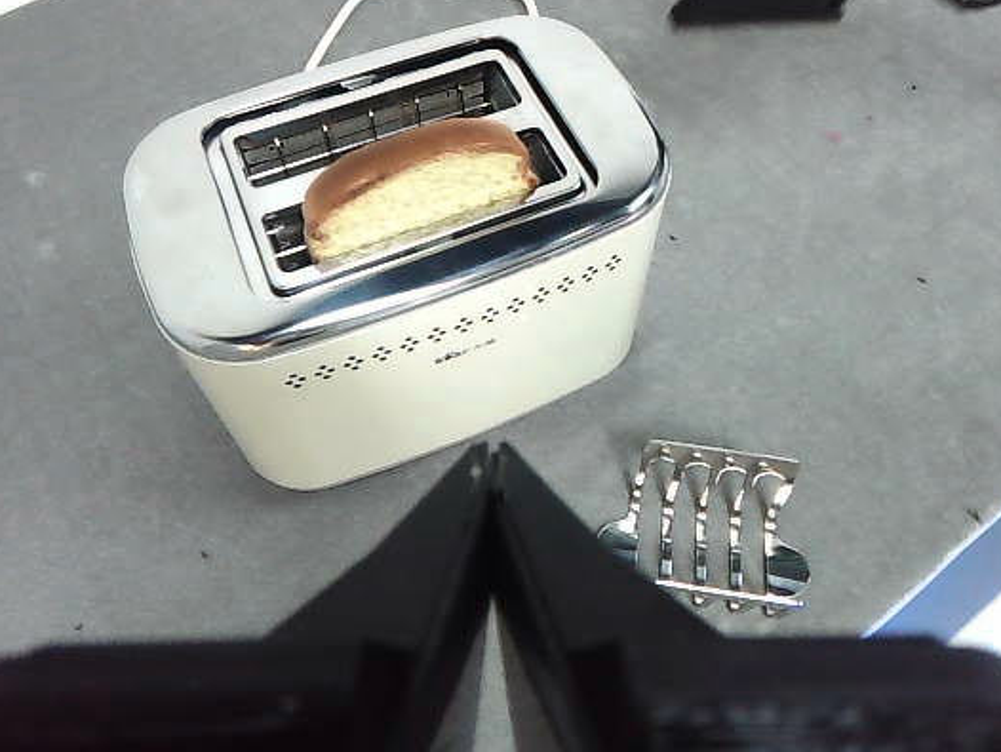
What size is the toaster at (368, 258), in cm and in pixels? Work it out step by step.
Real size ≈ 24.6 cm
Endpoints: (193, 376), (628, 84)
Apparent size = sqrt((628 - 193)^2 + (376 - 84)^2) = 524 px
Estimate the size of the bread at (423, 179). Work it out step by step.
Real size ≈ 10.1 cm
Endpoints: (305, 217), (525, 148)
Apparent size = sqrt((525 - 305)^2 + (217 - 148)^2) = 231 px
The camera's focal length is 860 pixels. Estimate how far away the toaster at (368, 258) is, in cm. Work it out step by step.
Depth = focal length * real size / apparent size = 860 * 24.6 / 524 = 40.4 cm
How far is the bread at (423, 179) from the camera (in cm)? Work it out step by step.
Depth = focal length * real size / apparent size = 860 * 10.1 / 231 = 37.6 cm
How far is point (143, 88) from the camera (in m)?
0.690
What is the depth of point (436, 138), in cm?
37.3
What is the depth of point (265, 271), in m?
0.368
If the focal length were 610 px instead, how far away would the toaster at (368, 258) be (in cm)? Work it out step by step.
Depth = focal length * real size / apparent size = 610 * 24.6 / 524 = 28.6 cm
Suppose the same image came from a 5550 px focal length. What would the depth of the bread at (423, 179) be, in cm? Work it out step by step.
Depth = focal length * real size / apparent size = 5550 * 10.1 / 231 = 242.7 cm
